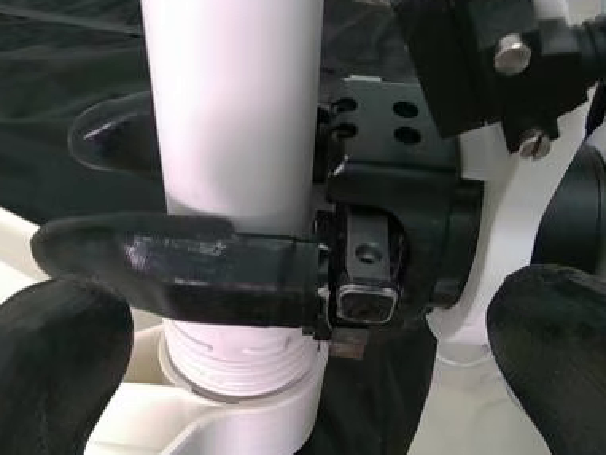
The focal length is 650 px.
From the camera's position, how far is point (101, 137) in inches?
6.83

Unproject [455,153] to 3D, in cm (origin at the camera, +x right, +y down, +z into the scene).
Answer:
(3.3, -1.6, 14.6)

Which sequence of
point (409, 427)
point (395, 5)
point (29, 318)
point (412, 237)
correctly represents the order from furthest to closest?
point (409, 427)
point (412, 237)
point (395, 5)
point (29, 318)

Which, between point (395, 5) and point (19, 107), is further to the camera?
point (19, 107)

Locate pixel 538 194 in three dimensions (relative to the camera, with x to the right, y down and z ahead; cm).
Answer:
(5.0, -0.7, 14.1)

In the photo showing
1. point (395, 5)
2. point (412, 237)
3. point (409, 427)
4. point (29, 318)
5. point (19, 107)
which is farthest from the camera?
point (19, 107)

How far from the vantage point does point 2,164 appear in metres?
0.406

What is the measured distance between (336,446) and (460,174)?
141 millimetres

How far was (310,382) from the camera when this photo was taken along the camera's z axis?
0.729ft

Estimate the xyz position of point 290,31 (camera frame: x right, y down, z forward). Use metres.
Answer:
(-0.003, -0.040, 0.135)

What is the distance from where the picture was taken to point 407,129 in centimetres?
14.9

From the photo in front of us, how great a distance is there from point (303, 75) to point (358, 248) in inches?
1.56

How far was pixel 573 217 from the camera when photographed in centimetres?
16.1

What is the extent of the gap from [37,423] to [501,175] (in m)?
0.106

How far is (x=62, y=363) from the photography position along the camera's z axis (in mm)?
73

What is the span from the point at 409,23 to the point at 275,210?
56mm

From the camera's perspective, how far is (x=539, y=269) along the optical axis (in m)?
0.098

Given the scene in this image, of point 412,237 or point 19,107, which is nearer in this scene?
point 412,237

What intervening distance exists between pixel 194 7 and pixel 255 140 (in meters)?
0.030

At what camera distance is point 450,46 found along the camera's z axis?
0.110m

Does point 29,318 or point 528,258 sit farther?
point 528,258

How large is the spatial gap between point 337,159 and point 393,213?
1.7 centimetres

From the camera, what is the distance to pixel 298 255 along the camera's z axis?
142 mm
